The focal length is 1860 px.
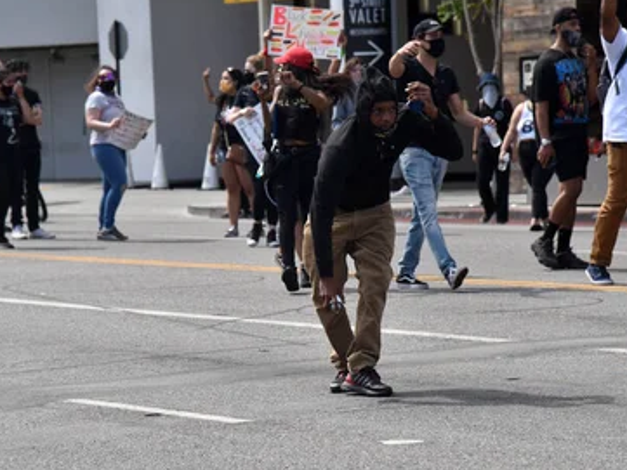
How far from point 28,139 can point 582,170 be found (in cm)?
739

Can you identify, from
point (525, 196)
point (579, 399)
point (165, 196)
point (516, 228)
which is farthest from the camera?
point (165, 196)

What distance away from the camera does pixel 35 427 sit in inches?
327

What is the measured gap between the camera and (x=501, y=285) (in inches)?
530

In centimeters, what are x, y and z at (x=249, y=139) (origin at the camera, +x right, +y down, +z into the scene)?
(-58, -86, 1677)

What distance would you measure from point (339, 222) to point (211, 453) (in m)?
1.79

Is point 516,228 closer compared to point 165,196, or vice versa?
point 516,228

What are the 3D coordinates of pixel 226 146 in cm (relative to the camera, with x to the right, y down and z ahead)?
(-90, -92, 1932)

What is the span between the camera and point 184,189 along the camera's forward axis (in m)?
31.9

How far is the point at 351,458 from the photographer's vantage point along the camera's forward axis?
7.32 metres

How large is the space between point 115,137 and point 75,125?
58.9ft

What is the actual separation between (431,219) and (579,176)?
1.64 m

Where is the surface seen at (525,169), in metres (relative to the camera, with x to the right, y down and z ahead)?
(2.25, -0.70, 19.73)

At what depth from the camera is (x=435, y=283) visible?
45.6ft

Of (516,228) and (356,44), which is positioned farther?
(356,44)

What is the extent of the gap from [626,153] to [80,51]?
995 inches

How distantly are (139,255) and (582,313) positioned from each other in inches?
260

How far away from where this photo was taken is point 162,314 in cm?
1252

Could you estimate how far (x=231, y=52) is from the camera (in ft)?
112

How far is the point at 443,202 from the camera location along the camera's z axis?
81.5 ft

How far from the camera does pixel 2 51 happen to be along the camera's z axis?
37.2 metres

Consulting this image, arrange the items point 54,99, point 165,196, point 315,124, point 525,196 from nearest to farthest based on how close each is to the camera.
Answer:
point 315,124
point 525,196
point 165,196
point 54,99
